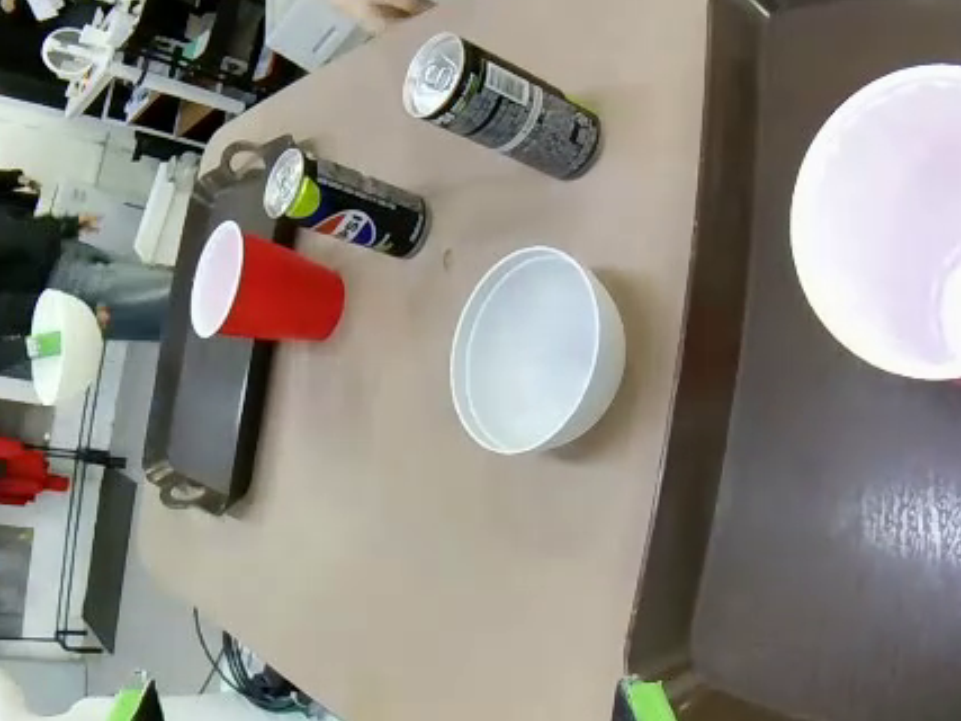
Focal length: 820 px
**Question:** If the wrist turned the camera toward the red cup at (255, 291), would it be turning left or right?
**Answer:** left

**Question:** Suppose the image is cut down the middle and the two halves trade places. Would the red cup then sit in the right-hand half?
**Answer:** yes

